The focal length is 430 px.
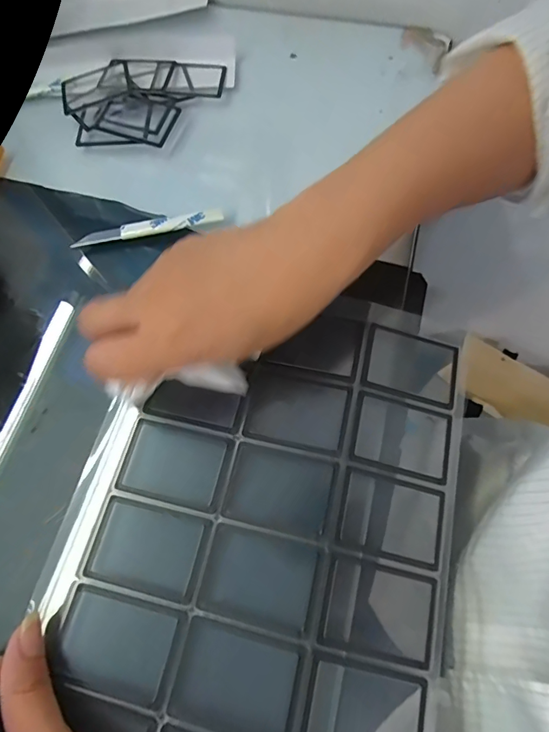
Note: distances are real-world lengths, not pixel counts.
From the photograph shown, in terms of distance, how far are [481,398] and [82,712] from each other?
949 millimetres

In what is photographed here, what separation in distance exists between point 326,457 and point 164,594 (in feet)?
0.374

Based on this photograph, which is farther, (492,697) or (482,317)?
(482,317)

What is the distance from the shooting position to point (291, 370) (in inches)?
10.68

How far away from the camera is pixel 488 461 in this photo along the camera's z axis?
1.341 feet

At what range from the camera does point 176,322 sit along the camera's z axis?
206mm

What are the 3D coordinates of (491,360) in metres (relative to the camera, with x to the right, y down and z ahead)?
(0.428, -0.011, 0.850)

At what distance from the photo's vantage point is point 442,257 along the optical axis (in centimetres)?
68.8

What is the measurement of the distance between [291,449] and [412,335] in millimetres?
109

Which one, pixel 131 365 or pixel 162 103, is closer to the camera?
pixel 131 365

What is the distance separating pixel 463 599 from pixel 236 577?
0.456 ft

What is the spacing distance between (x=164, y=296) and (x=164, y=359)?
3.1cm

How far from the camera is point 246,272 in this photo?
21.6 cm

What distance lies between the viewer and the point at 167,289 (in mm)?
209

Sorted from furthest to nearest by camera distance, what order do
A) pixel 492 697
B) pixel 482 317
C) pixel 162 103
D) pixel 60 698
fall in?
pixel 482 317
pixel 162 103
pixel 492 697
pixel 60 698

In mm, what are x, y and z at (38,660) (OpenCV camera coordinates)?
(-113, 141, 207)

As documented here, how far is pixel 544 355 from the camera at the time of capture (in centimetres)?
78.7

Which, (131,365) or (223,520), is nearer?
(131,365)

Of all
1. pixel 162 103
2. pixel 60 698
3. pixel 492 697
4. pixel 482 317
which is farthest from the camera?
pixel 482 317

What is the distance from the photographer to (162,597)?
227mm

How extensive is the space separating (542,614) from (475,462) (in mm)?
202

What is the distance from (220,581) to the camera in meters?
0.240

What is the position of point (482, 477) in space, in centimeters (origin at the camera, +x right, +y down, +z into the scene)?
(19.2, 10.4, 39.9)
